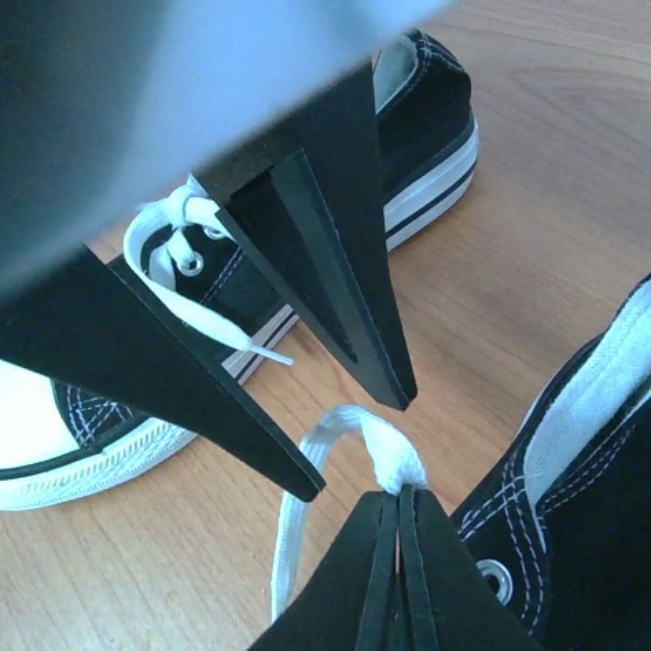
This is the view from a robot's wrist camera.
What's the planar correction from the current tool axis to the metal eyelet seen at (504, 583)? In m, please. right by 0.023 m, down by 0.027 m
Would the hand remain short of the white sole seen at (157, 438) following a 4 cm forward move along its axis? yes
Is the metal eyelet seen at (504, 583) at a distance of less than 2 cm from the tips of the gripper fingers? no
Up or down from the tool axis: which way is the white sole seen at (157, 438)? down
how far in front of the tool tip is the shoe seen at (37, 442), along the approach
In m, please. around 0.077 m
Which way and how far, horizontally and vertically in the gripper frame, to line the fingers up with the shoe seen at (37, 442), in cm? left by 12.6 cm, down by 4.5 cm
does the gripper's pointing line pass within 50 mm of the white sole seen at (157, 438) no
